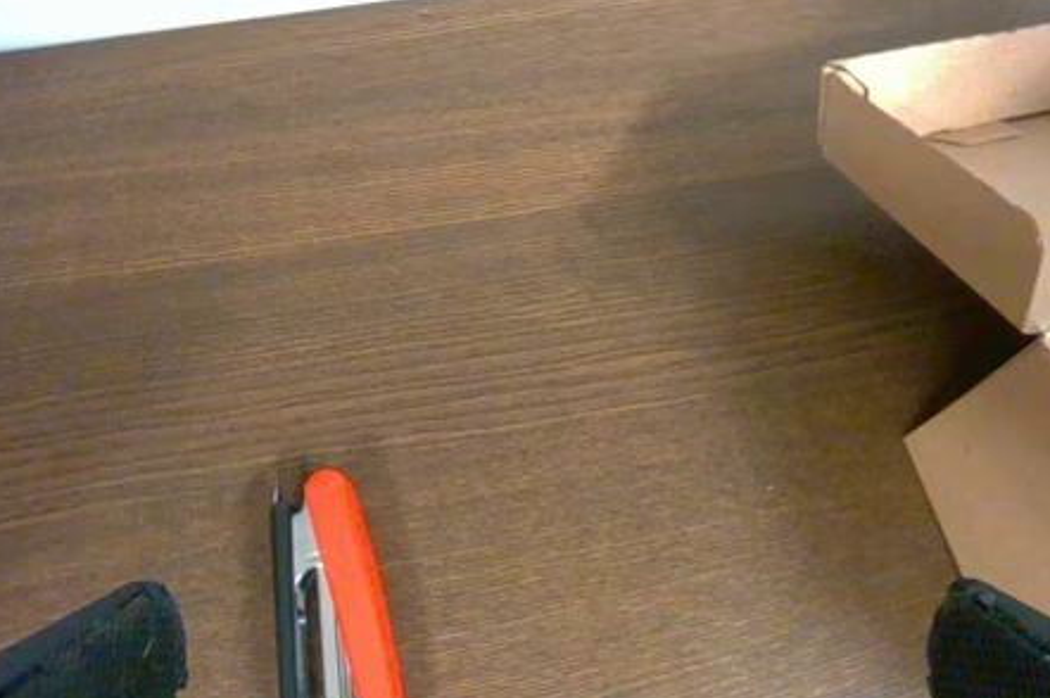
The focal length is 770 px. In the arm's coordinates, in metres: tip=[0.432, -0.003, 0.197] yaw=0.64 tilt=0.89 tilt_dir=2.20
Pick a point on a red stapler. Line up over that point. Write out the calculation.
Red stapler: pixel (345, 625)
Going straight down, the gripper lands at: (553, 672)
Gap right in the picture ≈ -0.073 m
Gap up in the picture ≈ 0.014 m
Picture right, in the arm's axes = (cos(yaw), sin(yaw)) = (cos(0.64), sin(0.64)) = (0.802, 0.597)
Picture up, in the arm's axes = (-sin(yaw), cos(yaw)) = (-0.597, 0.802)
Move = gap right × picture right + gap up × picture up = -0.073 × (0.802, 0.597) + 0.014 × (-0.597, 0.802) = (-0.067, -0.032) m
New position = tip + move = (0.432, -0.003) + (-0.067, -0.032) = (0.365, -0.035) m
Distance to move = √((-0.067)² + (-0.032)²) = 0.074 m
Already lined up (within 0.02 m)? 0.074 ≥ 0.02, so no
